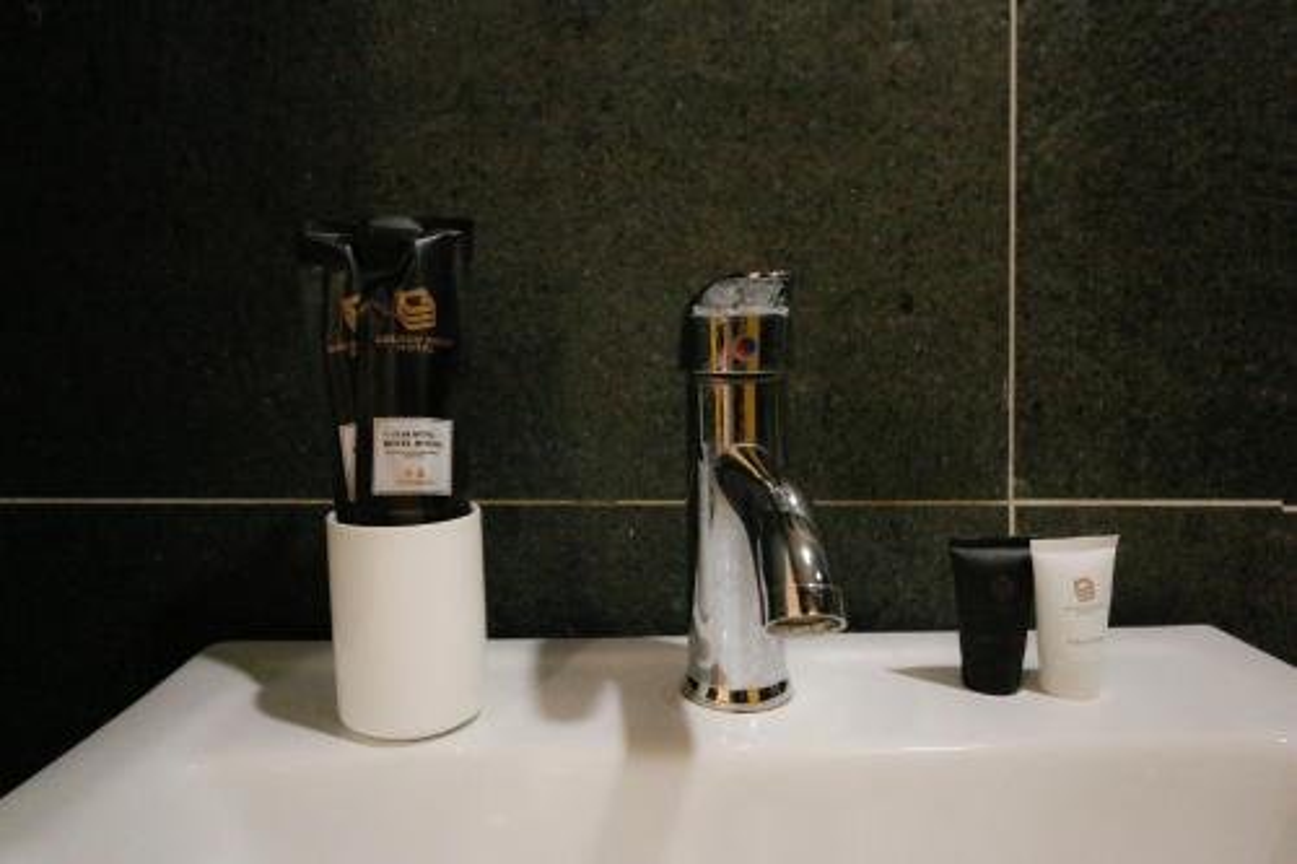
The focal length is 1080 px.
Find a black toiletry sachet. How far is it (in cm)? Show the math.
Location: (395, 367)
Endpoints: (395, 216), (398, 522)
Size in pixels = √((398 − 395)² + (522 − 216)²) = 306 px
True size ≈ 13.1 cm
Depth = focal length × true size / size in pixels = 1080 × 13.1 / 306 = 46.2 cm
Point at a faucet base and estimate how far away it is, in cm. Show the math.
Location: (737, 696)
Endpoints: (680, 691), (792, 696)
Size in pixels = √((792 − 680)² + (696 − 691)²) = 112 px
True size ≈ 5.3 cm
Depth = focal length × true size / size in pixels = 1080 × 5.3 / 112 = 51.1 cm
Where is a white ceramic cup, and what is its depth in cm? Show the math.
Location: (408, 624)
Endpoints: (408, 525), (408, 738)
Size in pixels = 738 − 525 = 213 px
True size ≈ 9.3 cm
Depth = focal length × true size / size in pixels = 1080 × 9.3 / 213 = 47.2 cm
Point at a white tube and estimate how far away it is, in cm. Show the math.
Location: (1072, 611)
Endpoints: (1070, 696), (1075, 538)
Size in pixels = √((1075 − 1070)² + (696 − 538)²) = 158 px
True size ≈ 7.4 cm
Depth = focal length × true size / size in pixels = 1080 × 7.4 / 158 = 50.6 cm
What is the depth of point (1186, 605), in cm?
60.9
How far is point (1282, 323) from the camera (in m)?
0.592
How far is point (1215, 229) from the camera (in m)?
0.589
